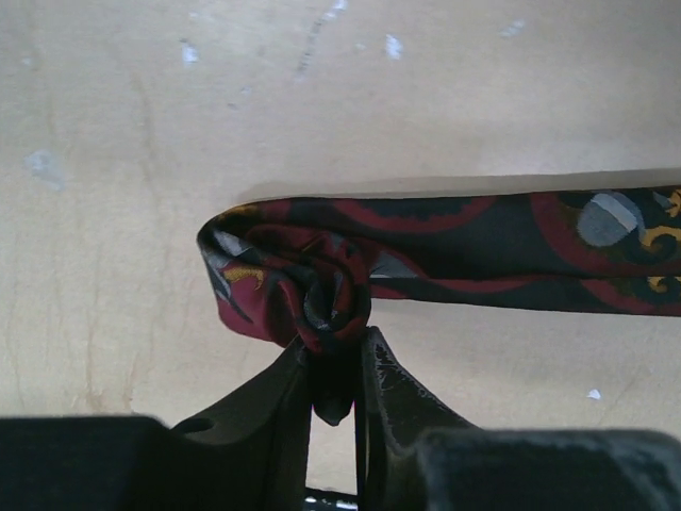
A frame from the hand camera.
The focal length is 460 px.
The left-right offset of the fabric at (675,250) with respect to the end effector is 110 mm right.
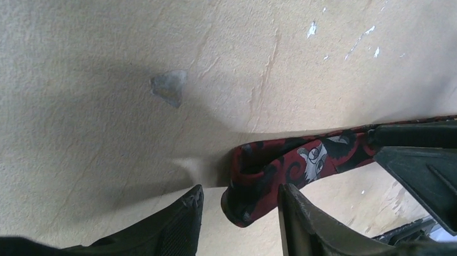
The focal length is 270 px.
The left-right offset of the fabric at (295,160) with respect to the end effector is 30 mm right.
